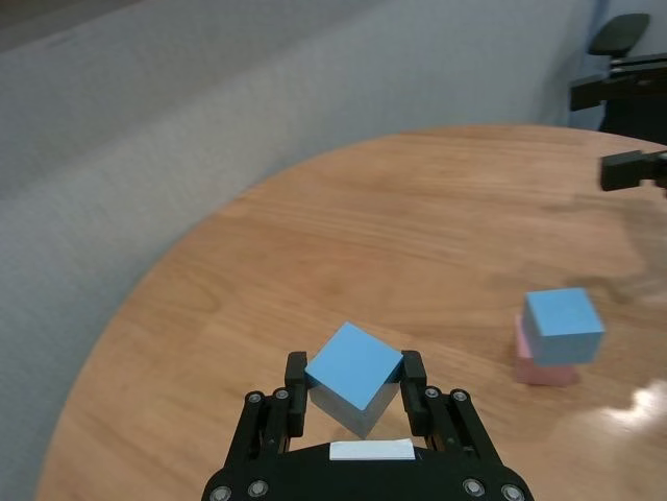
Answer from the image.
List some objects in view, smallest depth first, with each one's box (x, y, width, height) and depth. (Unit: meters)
pink cube: [515, 315, 64, 71], 0.242 m
black office chair: [570, 14, 97, 130], 0.250 m

